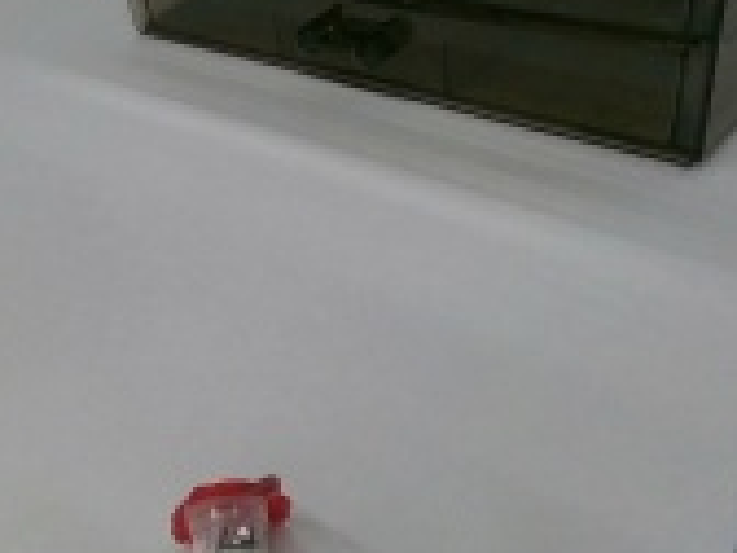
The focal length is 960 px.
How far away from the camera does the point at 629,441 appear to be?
21.1 centimetres

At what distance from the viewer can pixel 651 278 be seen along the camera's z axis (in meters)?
0.249

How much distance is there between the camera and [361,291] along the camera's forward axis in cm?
25.6

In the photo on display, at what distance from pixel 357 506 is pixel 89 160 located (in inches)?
7.11

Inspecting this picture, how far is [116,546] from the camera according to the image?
199 mm

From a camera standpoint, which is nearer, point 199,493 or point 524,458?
point 199,493

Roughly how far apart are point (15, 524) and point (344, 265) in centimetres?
11.2

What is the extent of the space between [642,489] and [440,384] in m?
0.049

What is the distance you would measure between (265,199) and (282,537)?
0.125 m

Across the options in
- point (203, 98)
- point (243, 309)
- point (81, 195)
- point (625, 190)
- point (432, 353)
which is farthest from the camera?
point (203, 98)

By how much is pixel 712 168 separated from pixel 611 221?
1.38 inches

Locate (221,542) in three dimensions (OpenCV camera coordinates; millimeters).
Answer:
(-29, 52, 182)

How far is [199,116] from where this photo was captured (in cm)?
34.1

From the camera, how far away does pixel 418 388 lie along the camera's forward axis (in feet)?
0.746

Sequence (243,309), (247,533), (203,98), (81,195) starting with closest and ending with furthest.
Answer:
(247,533)
(243,309)
(81,195)
(203,98)

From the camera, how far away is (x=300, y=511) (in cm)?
20.2

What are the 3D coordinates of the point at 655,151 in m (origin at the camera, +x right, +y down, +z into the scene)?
(0.078, -0.035, 0.289)

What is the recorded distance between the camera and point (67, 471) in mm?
216

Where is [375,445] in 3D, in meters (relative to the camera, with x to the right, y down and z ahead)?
(0.001, 0.038, 0.215)

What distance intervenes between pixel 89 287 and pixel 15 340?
2.8 centimetres

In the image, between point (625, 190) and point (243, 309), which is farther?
point (625, 190)

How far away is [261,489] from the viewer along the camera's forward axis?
0.182 meters

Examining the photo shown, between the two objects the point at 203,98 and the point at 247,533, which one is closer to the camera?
the point at 247,533
